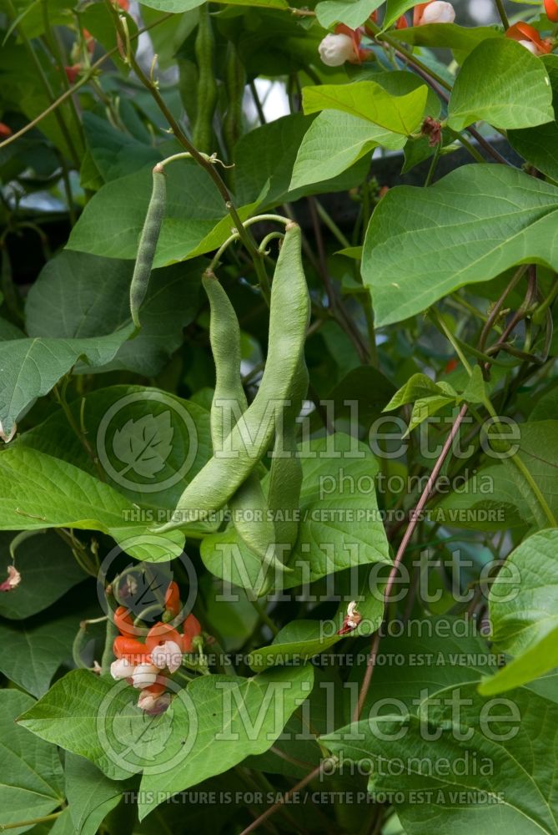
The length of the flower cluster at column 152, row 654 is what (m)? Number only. 0.070
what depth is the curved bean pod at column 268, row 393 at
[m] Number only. 0.689
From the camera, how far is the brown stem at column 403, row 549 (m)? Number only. 0.718
